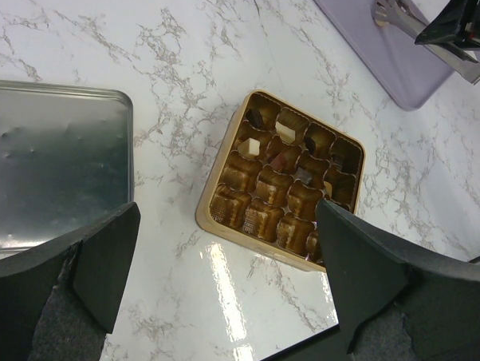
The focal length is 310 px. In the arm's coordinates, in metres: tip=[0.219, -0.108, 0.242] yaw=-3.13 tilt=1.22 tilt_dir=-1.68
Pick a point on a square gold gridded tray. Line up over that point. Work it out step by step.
Square gold gridded tray: at (206, 205)
Spot straight below the gripper: (164, 247)
Offset right in the image ~ 0.034 m
Offset up in the image ~ 0.040 m
Image right, in the arm's axes = (cos(yaw), sin(yaw)) = (cos(-3.13), sin(-3.13)) = (-1.000, -0.012)
Image up, in the arm's axes = (-sin(yaw), cos(yaw)) = (0.012, -1.000)
Move = offset right * image right + offset up * image up = 0.034 * (-1.000, -0.012) + 0.040 * (0.012, -1.000) = (-0.034, -0.040) m
Goal = tip + move = (0.219, -0.108) + (-0.034, -0.040) = (0.185, -0.148) m
Length of the move = sqrt((-0.034)**2 + (-0.040)**2) = 0.052 m
Already lined up (within 0.02 m)? 0.052 >= 0.02, so no
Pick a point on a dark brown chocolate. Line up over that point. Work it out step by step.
Dark brown chocolate: at (310, 144)
Spot straight below the gripper: (164, 247)
Offset right in the image ~ 0.187 m
Offset up in the image ~ 0.141 m
Image right, in the arm's axes = (cos(yaw), sin(yaw)) = (cos(-3.13), sin(-3.13)) = (-1.000, -0.012)
Image up, in the arm's axes = (-sin(yaw), cos(yaw)) = (0.012, -1.000)
Move = offset right * image right + offset up * image up = 0.187 * (-1.000, -0.012) + 0.141 * (0.012, -1.000) = (-0.185, -0.143) m
Goal = tip + move = (0.219, -0.108) + (-0.185, -0.143) = (0.034, -0.251) m
Length of the move = sqrt((-0.185)**2 + (-0.143)**2) = 0.234 m
Already lined up (within 0.02 m)? 0.234 >= 0.02, so no
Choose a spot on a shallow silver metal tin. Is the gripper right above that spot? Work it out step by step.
Shallow silver metal tin: at (42, 161)
Spot straight below the gripper: (164, 247)
Offset right in the image ~ -0.140 m
Offset up in the image ~ 0.087 m
Image right, in the arm's axes = (cos(yaw), sin(yaw)) = (cos(-3.13), sin(-3.13)) = (-1.000, -0.012)
Image up, in the arm's axes = (-sin(yaw), cos(yaw)) = (0.012, -1.000)
Move = offset right * image right + offset up * image up = -0.140 * (-1.000, -0.012) + 0.087 * (0.012, -1.000) = (0.141, -0.085) m
Goal = tip + move = (0.219, -0.108) + (0.141, -0.085) = (0.360, -0.193) m
Length of the move = sqrt(0.141**2 + (-0.085)**2) = 0.165 m
Lined up (within 0.02 m)? 0.165 >= 0.02, so no
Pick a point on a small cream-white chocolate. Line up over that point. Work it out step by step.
Small cream-white chocolate: at (250, 147)
Spot straight below the gripper: (164, 247)
Offset right in the image ~ 0.089 m
Offset up in the image ~ 0.117 m
Image right, in the arm's axes = (cos(yaw), sin(yaw)) = (cos(-3.13), sin(-3.13)) = (-1.000, -0.012)
Image up, in the arm's axes = (-sin(yaw), cos(yaw)) = (0.012, -1.000)
Move = offset right * image right + offset up * image up = 0.089 * (-1.000, -0.012) + 0.117 * (0.012, -1.000) = (-0.088, -0.118) m
Goal = tip + move = (0.219, -0.108) + (-0.088, -0.118) = (0.131, -0.226) m
Length of the move = sqrt((-0.088)**2 + (-0.118)**2) = 0.147 m
Already lined up (within 0.02 m)? 0.147 >= 0.02, so no
